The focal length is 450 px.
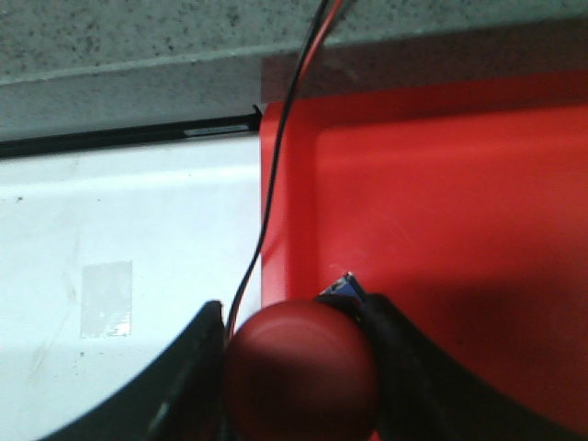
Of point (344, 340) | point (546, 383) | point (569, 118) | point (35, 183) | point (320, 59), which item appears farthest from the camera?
point (35, 183)

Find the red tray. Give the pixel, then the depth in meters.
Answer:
(449,194), 0.231 meters

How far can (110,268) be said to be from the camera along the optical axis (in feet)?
0.854

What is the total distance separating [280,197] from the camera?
8.56 inches

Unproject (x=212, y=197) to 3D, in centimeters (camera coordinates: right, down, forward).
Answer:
(-4.5, -0.7, 25.8)

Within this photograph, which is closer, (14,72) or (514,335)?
(14,72)

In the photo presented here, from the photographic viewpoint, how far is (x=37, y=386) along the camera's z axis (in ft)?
0.828

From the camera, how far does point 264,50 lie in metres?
0.165

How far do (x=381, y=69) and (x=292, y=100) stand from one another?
3.7 centimetres

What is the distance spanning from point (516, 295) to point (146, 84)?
0.191 meters

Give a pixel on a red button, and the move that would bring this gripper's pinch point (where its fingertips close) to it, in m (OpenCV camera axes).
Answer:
[301, 372], offset (-0.001, 0.000, -0.027)

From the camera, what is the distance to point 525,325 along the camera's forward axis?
21.1 cm

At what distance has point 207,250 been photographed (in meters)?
0.252

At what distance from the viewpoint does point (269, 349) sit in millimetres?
92

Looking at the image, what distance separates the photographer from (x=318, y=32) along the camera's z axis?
16.0 cm

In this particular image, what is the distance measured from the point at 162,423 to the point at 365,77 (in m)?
0.151

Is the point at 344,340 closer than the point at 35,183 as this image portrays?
Yes

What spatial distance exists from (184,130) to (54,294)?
121mm

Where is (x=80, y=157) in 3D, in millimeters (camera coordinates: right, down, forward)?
(-130, -32, 281)
